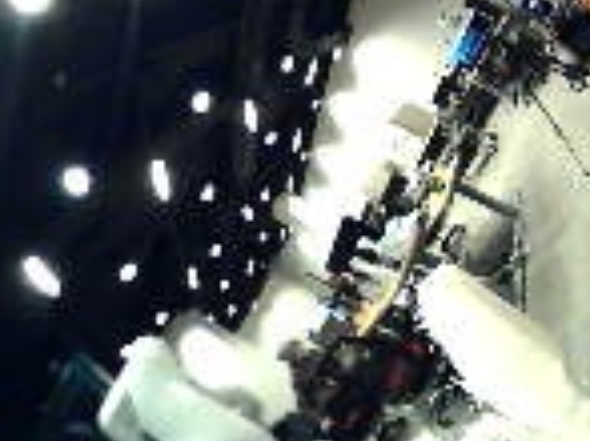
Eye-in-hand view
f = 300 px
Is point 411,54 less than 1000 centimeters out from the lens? yes
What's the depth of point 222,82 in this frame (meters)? It's roughly 4.362 meters from the lens.
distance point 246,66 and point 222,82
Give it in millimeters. I get 420 millimeters.
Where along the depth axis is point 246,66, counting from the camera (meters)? Estimated at 4.282 meters.
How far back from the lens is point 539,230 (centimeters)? The depth is 160.4 centimeters.
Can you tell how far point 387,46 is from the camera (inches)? Approximately 198.6 inches.
